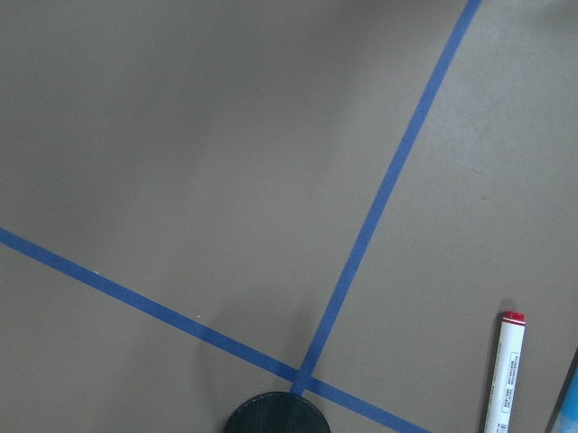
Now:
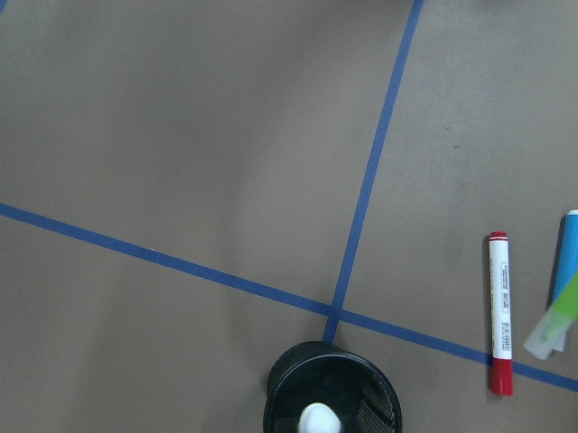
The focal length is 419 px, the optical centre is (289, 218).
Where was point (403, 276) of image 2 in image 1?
[391, 347]
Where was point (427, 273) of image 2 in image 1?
[420, 348]
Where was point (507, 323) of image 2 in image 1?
[504, 425]
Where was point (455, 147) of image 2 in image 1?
[483, 198]
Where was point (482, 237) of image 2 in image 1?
[495, 313]
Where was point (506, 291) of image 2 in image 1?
[510, 387]
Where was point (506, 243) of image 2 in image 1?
[521, 328]
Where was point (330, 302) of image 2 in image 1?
[298, 366]
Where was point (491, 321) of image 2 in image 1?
[486, 418]
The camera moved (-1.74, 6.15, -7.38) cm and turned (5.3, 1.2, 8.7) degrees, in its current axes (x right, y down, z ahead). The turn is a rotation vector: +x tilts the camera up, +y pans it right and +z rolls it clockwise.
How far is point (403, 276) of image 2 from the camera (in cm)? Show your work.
Match in image 1: (391, 347)
Lens distortion: small
Corrected for the turn = (391, 347) rotated by (-5.3, -1.2, -8.7) degrees = (407, 373)
Disparity in y = 373 - 276 = 97 px
Pixels from centre = 373 - 218 = 155 px
Depth = (focal length × move down - pixels from centre × move ahead) / disparity = (419 × 6.15 - 155 × (-7.38)) / 97 = (2576.85 - (-1143.9)) / 97 = 3720.75 / 97 = 38.4 cm
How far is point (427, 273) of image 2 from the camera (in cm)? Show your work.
Match in image 1: (420, 348)
Lens distortion: small
Corrected for the turn = (420, 348) rotated by (-5.3, -1.2, -8.7) degrees = (436, 369)
Disparity in y = 369 - 273 = 96 px
Pixels from centre = 369 - 218 = 151 px
Depth = (focal length × move down - pixels from centre × move ahead) / disparity = (419 × 6.15 - 151 × (-7.38)) / 96 = (2576.85 - (-1114.38)) / 96 = 3691.23 / 96 = 38.5 cm
